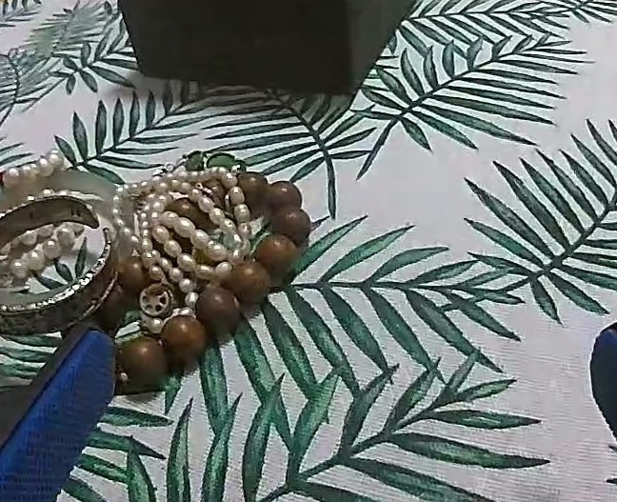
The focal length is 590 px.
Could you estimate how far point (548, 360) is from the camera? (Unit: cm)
Maybe 15.8 centimetres.

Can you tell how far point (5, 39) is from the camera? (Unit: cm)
39.1 centimetres or so.

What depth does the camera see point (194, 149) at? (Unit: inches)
I'd say 9.9 inches.

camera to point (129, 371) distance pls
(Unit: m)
About 0.165 metres.

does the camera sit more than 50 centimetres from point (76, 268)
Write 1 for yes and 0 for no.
0

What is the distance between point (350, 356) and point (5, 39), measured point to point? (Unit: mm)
approx 383 millimetres

